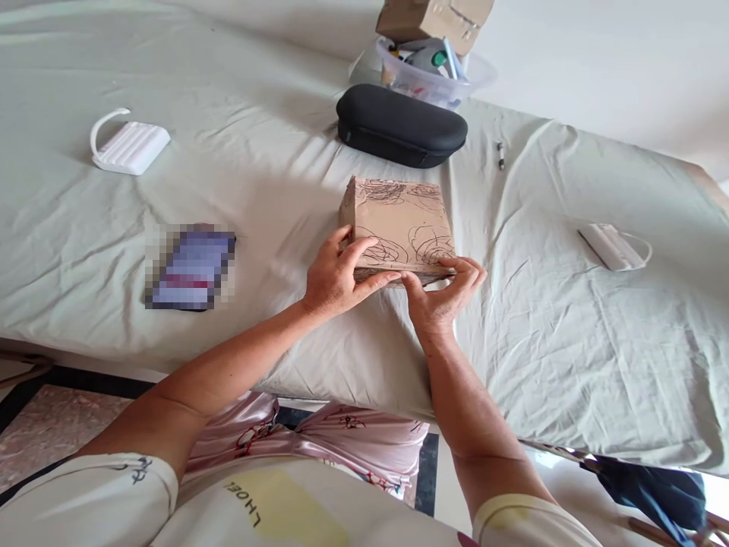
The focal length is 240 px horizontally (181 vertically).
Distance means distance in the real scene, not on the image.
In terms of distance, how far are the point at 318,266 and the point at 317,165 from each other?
36.4 cm

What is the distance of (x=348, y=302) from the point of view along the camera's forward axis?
290 mm

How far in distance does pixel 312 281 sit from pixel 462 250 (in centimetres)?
33.1

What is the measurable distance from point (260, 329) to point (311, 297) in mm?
82

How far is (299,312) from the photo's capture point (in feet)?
0.949

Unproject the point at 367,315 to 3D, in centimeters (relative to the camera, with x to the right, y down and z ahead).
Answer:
(0.3, 8.8, 37.8)

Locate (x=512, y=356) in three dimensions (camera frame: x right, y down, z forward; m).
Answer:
(0.236, 0.177, 0.420)

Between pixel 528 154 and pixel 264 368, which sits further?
pixel 528 154

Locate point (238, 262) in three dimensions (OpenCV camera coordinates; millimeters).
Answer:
(-204, -23, 363)

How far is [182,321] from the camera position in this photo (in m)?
0.293

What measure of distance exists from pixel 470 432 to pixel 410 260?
0.278 m

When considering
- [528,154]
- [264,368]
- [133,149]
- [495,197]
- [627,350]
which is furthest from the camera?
[528,154]

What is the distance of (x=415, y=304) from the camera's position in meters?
0.322

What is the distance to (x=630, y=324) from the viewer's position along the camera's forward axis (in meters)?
0.536

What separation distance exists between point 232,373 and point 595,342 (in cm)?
60.7

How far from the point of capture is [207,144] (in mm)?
452

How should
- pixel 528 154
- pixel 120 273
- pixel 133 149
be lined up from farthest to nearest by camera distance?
pixel 528 154, pixel 133 149, pixel 120 273

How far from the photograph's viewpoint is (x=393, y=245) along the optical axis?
316 millimetres

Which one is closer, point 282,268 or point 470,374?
point 470,374

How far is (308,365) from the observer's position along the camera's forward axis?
12.59 inches

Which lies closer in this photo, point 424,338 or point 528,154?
point 424,338

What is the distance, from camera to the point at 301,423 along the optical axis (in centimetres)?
41.6

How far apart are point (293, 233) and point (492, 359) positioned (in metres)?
0.424
